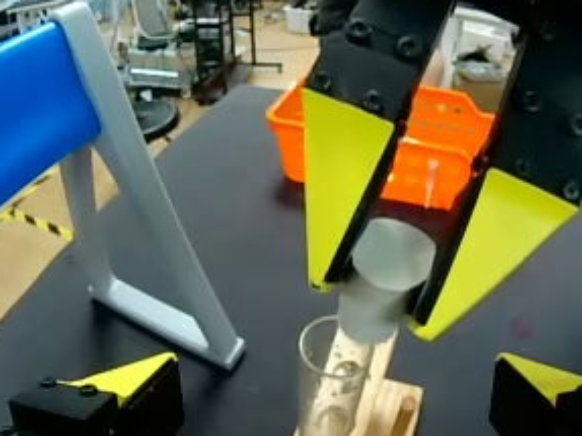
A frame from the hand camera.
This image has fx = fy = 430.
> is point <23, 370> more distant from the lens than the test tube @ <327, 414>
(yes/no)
Yes
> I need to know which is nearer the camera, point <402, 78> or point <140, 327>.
Point <402, 78>
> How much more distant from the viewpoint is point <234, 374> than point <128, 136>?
0.10 m
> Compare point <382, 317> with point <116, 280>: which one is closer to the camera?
Point <382, 317>
